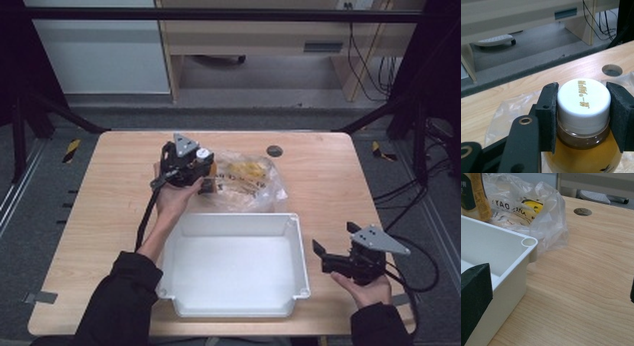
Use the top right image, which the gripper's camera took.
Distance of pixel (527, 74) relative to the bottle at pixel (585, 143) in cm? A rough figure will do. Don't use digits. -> One hundred thirty-three centimetres.
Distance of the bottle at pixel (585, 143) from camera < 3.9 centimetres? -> No.
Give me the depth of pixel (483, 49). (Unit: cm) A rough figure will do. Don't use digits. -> One hundred eighty-two centimetres.
